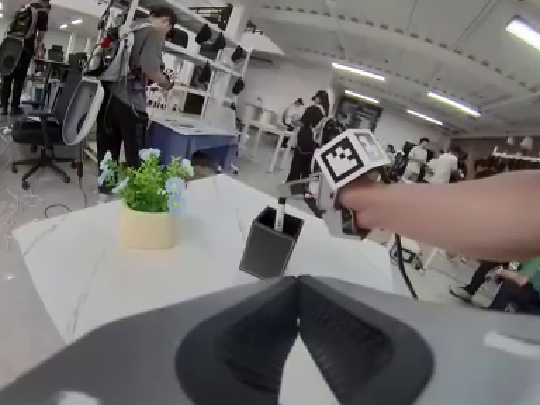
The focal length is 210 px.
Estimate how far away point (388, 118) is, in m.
4.618
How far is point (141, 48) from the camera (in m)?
1.171
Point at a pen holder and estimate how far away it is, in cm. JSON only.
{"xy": [270, 245], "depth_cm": 36.9}
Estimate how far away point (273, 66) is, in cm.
487.5
